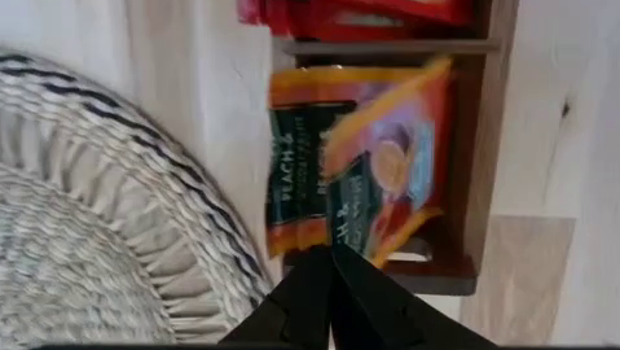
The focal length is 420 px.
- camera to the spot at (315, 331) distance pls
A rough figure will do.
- About 6 centimeters.
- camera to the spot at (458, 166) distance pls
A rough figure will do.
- About 15 centimeters.
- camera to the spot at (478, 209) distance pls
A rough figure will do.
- About 15 centimeters.
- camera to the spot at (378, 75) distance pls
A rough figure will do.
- About 13 centimeters.
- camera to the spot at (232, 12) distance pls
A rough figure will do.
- About 19 centimeters.
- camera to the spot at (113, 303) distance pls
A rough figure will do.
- About 24 centimeters.
